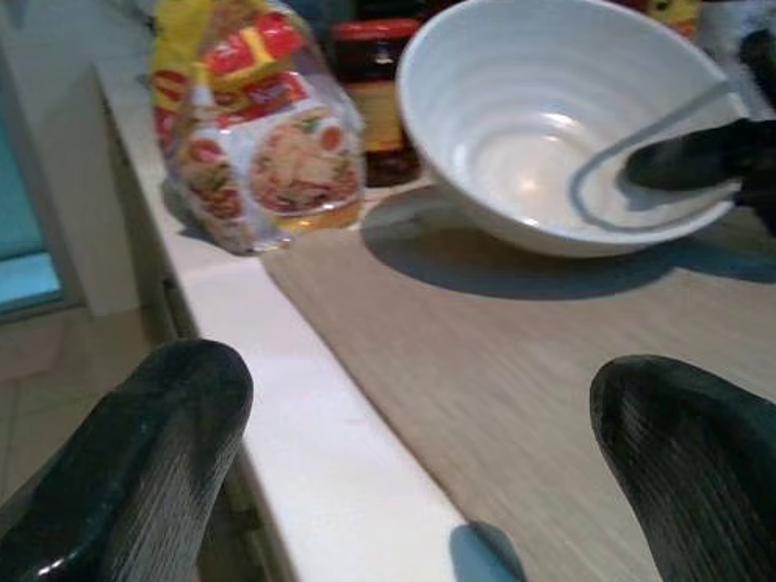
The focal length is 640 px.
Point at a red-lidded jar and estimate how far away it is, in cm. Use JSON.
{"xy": [366, 46], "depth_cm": 41.2}
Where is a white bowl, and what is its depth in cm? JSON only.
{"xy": [532, 89], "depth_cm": 34.5}
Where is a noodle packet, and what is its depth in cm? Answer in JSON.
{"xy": [258, 127], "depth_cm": 34.3}
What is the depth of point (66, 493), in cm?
6.1
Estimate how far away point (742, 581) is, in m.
0.066
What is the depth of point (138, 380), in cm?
7.9
